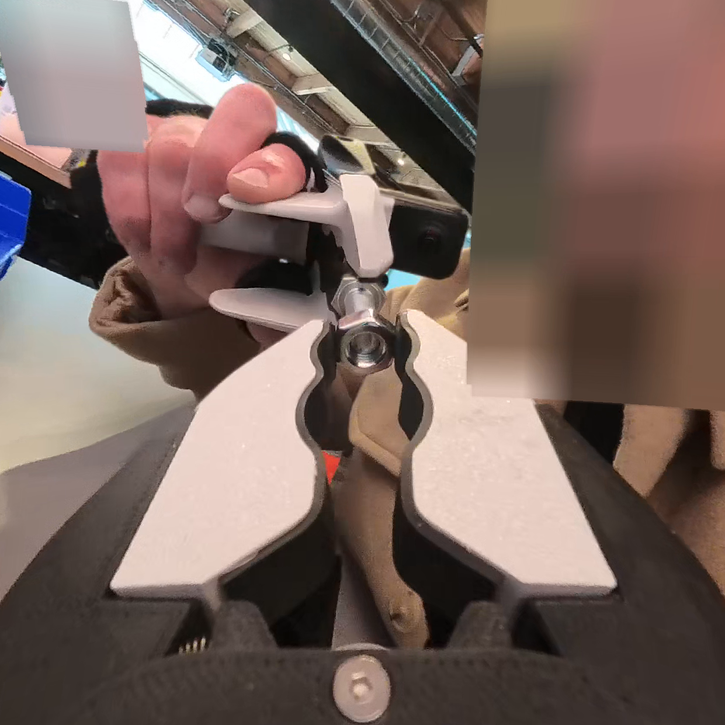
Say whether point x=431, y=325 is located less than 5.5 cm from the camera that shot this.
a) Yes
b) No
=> b
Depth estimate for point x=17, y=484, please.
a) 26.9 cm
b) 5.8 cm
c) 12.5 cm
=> a
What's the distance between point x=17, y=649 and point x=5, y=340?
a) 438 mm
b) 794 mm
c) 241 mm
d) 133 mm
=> a
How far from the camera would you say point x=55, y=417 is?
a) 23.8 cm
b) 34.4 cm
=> b
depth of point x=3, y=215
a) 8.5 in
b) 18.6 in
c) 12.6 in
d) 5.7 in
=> b
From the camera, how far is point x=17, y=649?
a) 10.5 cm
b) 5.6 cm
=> b
